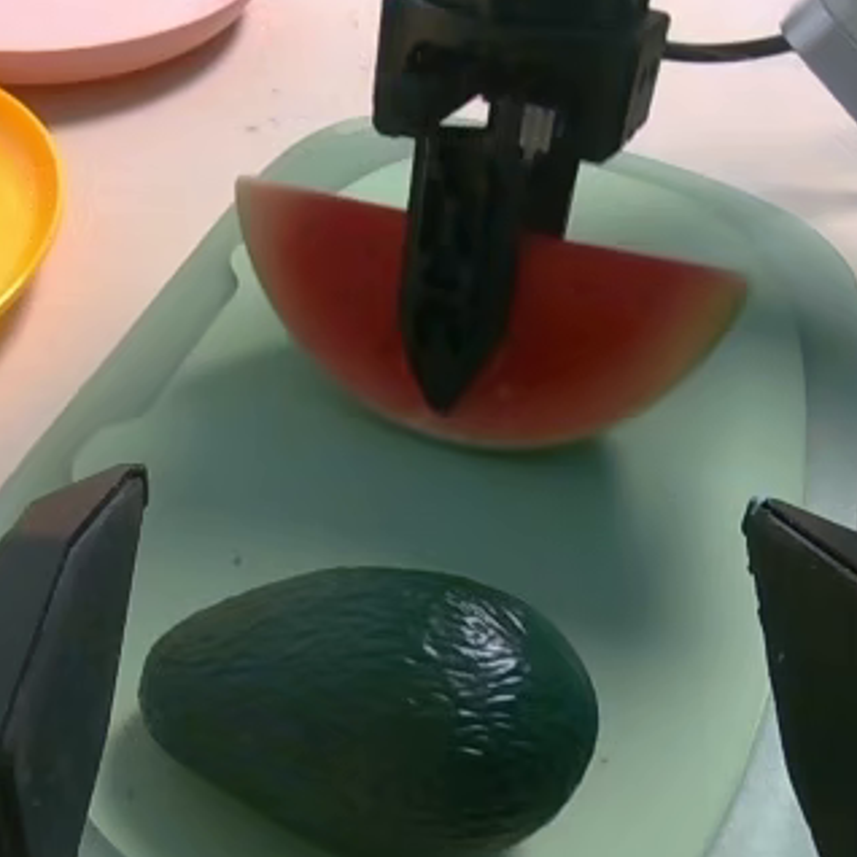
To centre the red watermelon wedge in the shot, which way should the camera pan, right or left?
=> Right.
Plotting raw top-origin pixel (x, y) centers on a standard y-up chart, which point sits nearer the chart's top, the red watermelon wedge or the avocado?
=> The avocado.
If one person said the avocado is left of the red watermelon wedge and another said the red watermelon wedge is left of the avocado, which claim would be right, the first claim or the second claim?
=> The first claim.
